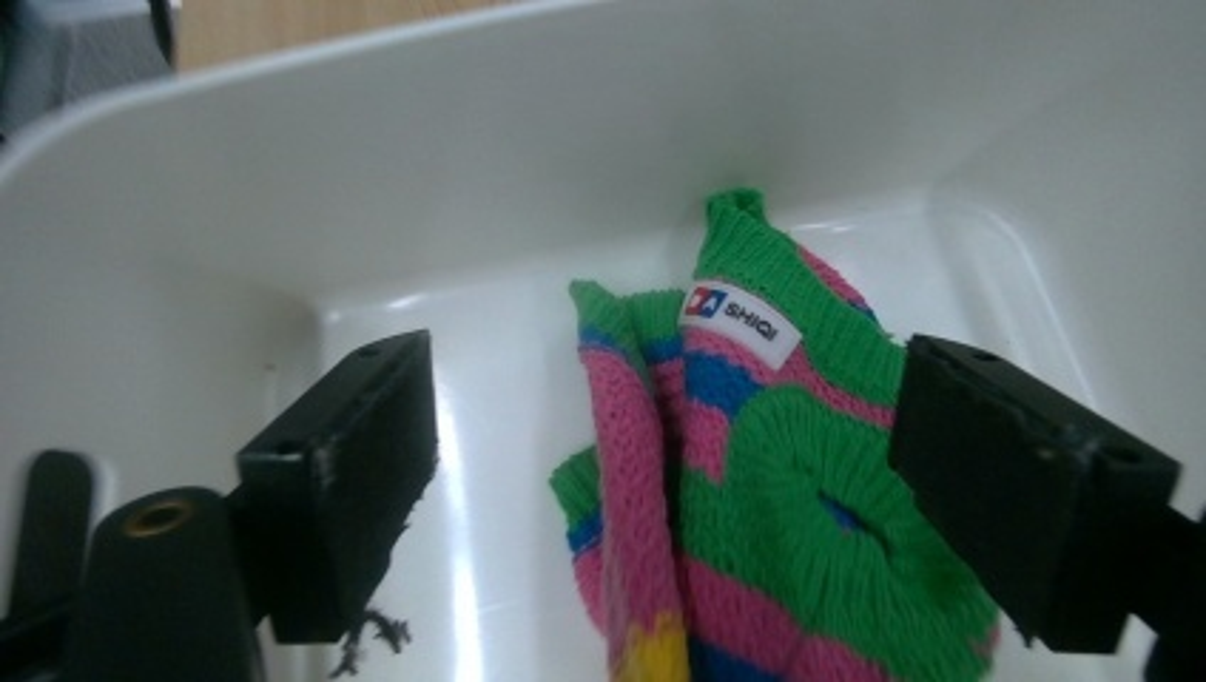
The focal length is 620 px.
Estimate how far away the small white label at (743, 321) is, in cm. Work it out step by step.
True size ≈ 2.9 cm
Opposite edges: (690, 295), (792, 346)
Size in pixels = √((792 − 690)² + (346 − 295)²) = 114 px
Distance = focal length × true size ÷ size in pixels = 620 × 2.9 ÷ 114 = 15.8 cm
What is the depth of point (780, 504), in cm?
13.9
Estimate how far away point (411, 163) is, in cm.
15.3
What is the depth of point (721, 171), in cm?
18.0
